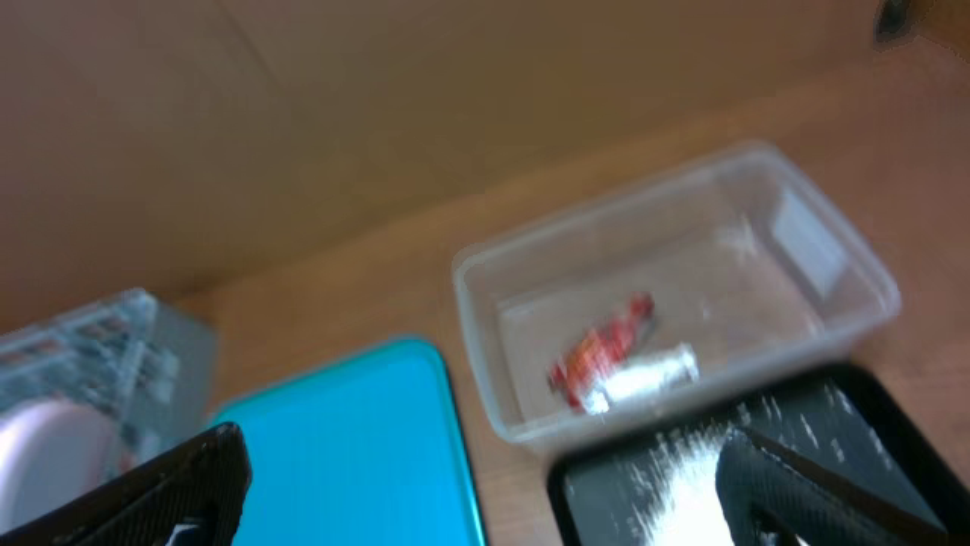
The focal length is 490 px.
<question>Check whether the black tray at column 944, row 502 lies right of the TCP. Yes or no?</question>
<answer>Yes</answer>
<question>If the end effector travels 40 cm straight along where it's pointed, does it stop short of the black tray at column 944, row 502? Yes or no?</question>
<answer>No</answer>
